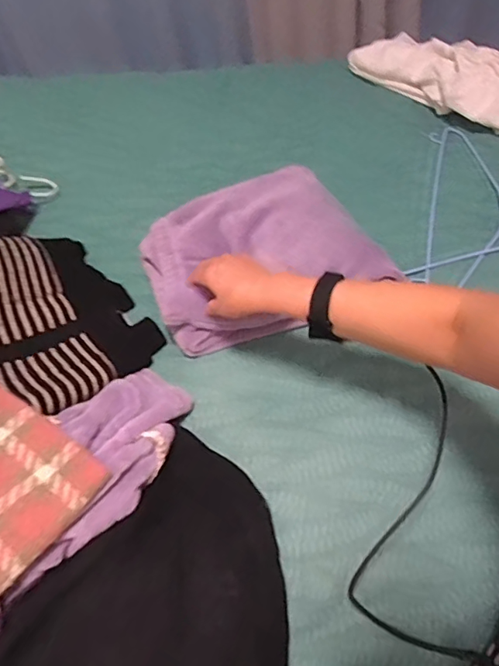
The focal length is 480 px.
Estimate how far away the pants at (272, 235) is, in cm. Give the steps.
Edge pixels: (162, 321), (376, 243)
Physical size ≈ 34.2 cm
Size in pixels = √((376 - 162)² + (321 - 243)²) = 228 px
Depth = focal length · physical size / size in pixels = 480 · 34.2 / 228 = 72.0 cm
